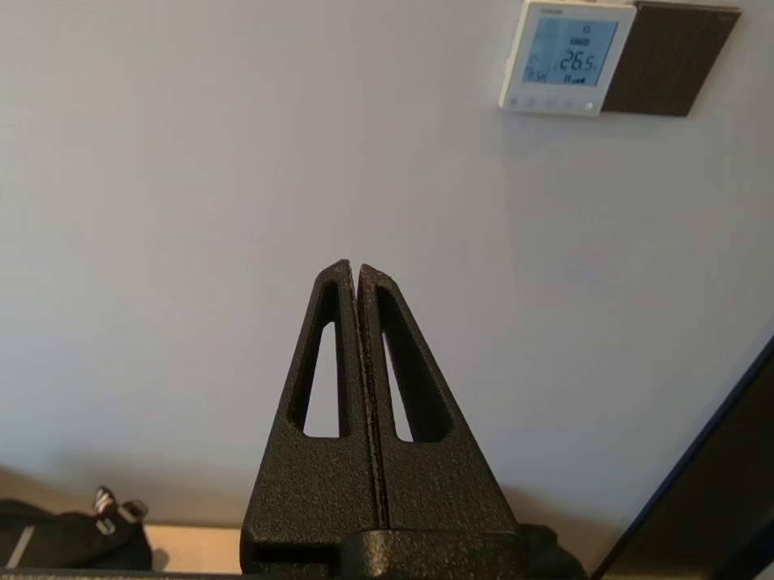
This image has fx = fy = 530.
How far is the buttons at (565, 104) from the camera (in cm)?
45.7
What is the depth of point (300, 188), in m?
0.508
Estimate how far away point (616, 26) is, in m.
0.412
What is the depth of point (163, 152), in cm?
48.7
